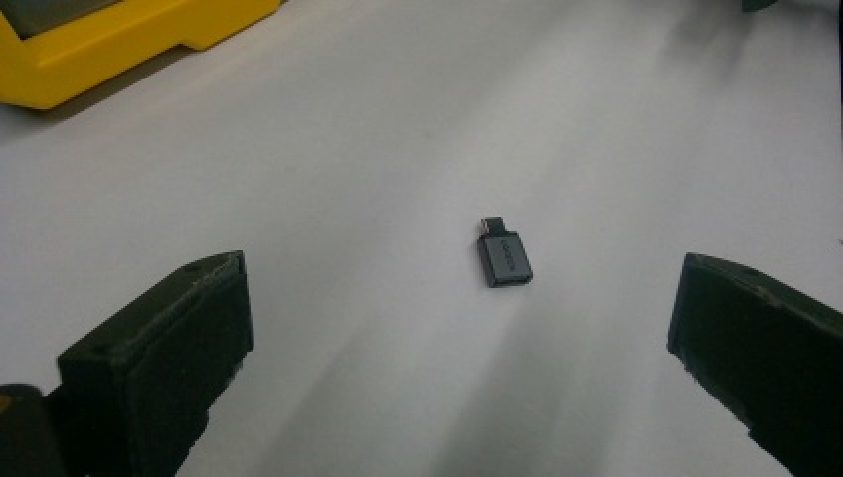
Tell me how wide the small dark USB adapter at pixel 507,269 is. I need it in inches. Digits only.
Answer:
0.6
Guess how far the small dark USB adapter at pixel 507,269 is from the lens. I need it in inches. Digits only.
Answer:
5.8
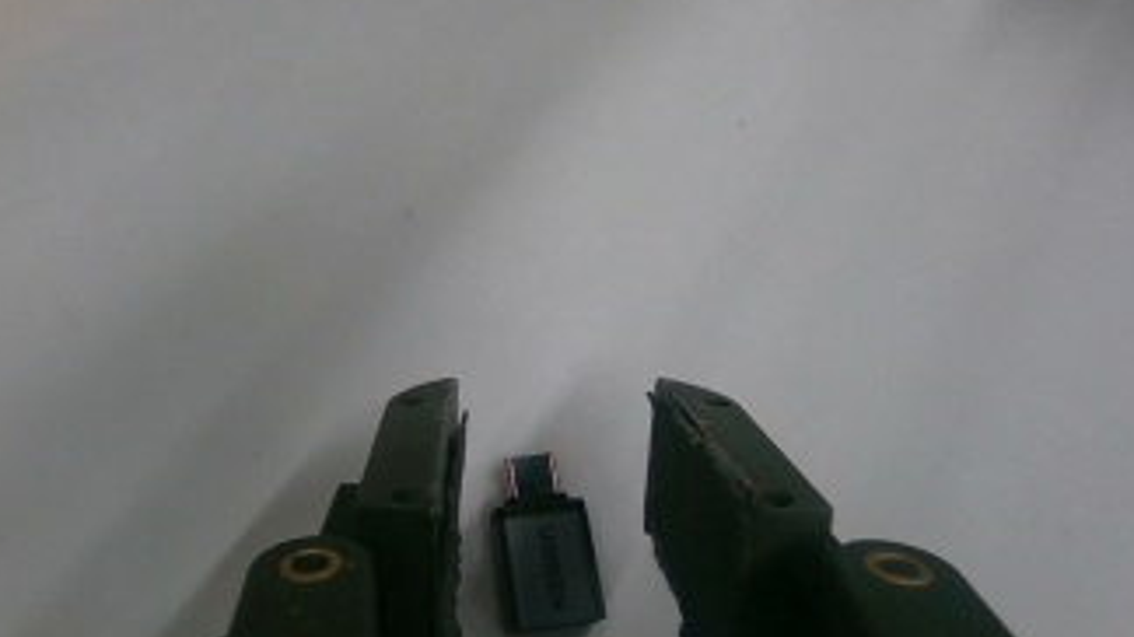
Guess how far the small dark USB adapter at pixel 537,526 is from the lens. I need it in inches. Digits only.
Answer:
4.6
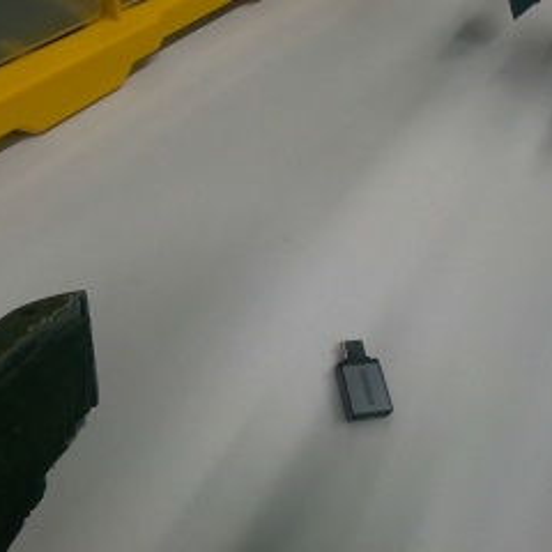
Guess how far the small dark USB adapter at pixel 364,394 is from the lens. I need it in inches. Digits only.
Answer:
6.3
